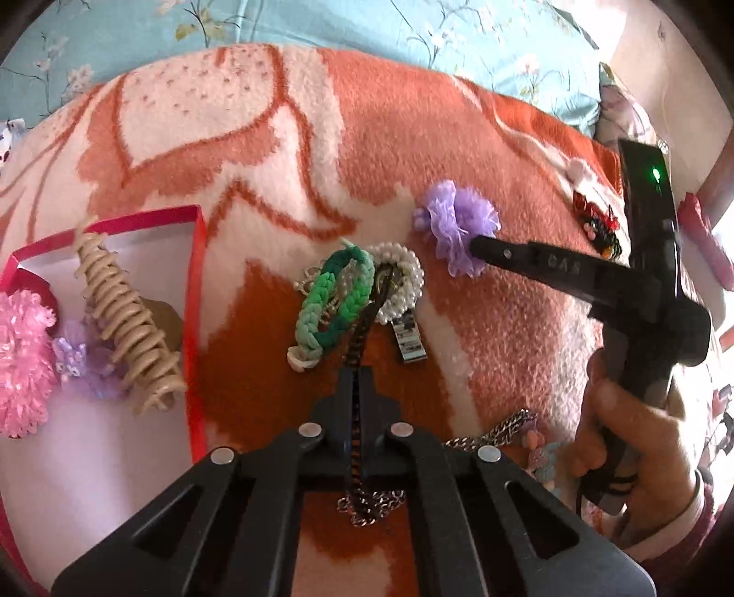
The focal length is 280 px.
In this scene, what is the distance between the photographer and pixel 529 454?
0.13 metres

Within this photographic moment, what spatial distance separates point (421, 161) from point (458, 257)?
0.12m

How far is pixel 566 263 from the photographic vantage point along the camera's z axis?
10.7 cm

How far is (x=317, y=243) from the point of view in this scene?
0.21 meters

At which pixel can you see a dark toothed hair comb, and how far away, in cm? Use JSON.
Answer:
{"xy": [360, 335], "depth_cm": 13.9}

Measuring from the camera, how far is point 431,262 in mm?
213

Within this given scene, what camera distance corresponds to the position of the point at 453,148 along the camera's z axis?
0.874 feet

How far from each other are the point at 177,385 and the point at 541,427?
0.21 meters

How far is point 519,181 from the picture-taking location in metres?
0.26

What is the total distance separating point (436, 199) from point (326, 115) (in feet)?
0.53

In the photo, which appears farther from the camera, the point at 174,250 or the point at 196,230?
the point at 174,250

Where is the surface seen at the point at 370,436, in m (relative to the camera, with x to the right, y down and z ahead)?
(0.005, 0.040, 0.077)

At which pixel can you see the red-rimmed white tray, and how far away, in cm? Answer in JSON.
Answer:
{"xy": [195, 294], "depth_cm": 14.2}

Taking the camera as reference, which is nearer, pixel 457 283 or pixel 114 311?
pixel 114 311

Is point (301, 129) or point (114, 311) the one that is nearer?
point (114, 311)

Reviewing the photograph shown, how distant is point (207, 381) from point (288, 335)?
0.06m

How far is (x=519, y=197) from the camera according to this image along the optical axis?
0.816 ft

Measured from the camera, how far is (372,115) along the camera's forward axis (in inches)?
10.61

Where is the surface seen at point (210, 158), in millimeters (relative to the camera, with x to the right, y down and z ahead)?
(-125, -125, 204)
